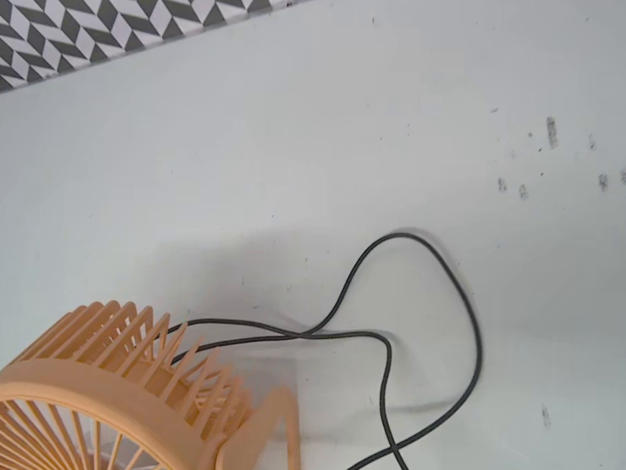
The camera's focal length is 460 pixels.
From where this photo was taken, how far away is pixel <547, 207>, in cm? Format: JSON
Answer:
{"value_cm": 29}
Camera distance of pixel <419, 274>, in cm? Format: JSON
Answer:
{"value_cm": 29}
Please report how much more distance separates the camera from pixel <512, 81> than from pixel <295, 460>. [cm] Format: JSON
Answer:
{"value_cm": 9}
